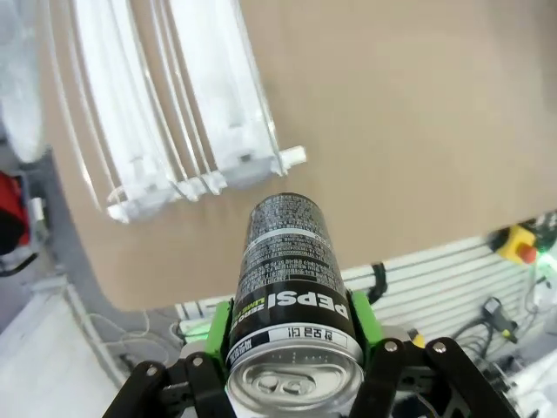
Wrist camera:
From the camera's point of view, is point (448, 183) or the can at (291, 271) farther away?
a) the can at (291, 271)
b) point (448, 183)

b

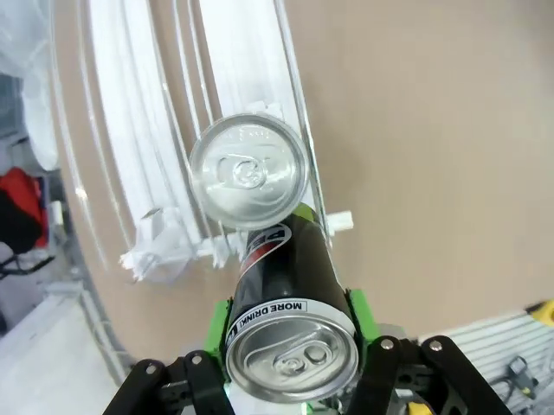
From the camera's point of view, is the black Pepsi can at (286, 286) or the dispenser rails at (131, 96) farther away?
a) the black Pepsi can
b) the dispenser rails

b

